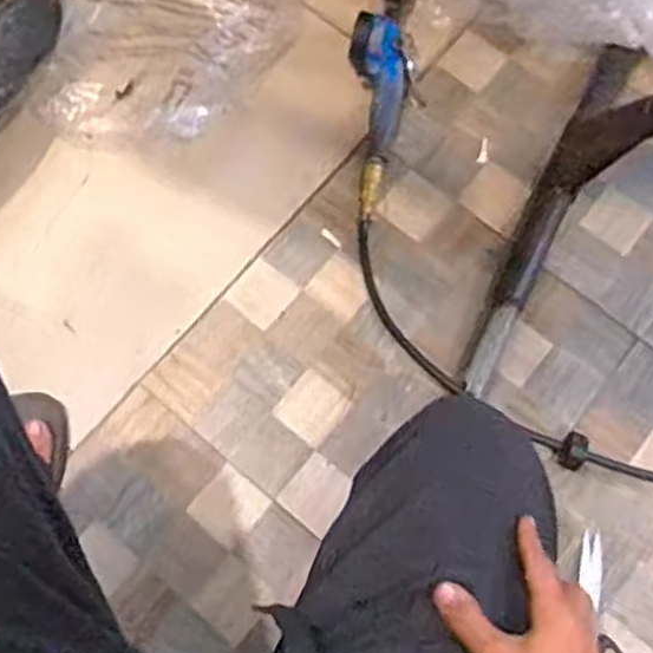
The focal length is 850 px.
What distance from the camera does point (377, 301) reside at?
969mm

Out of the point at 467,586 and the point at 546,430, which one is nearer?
the point at 467,586

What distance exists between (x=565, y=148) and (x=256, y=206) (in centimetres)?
36.8

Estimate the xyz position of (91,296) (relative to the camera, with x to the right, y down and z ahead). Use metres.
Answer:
(-0.280, -0.035, 1.021)

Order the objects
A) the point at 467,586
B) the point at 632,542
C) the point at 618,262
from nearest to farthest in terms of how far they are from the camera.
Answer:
the point at 467,586, the point at 632,542, the point at 618,262

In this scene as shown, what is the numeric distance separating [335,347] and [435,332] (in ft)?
0.371

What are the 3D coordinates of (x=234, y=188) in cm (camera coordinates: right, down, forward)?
(-11.2, -16.9, 103.9)

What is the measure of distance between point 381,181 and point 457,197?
0.305ft

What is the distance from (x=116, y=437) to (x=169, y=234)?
0.259 m

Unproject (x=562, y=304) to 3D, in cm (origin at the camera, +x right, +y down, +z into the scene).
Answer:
(27.2, -2.6, 97.1)

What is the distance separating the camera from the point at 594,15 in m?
1.016

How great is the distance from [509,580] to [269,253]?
0.502m

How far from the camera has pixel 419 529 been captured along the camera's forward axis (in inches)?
24.66

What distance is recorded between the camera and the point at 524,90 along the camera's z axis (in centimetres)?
104.1

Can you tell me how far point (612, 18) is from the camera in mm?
1009

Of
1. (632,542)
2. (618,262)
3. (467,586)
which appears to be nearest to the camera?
(467,586)

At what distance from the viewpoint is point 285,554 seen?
2.917 feet

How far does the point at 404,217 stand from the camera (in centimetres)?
100.1

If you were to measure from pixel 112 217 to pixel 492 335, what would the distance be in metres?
0.476

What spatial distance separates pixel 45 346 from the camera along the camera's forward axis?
0.996 metres

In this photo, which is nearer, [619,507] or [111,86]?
[619,507]

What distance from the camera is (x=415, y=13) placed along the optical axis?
109.4cm
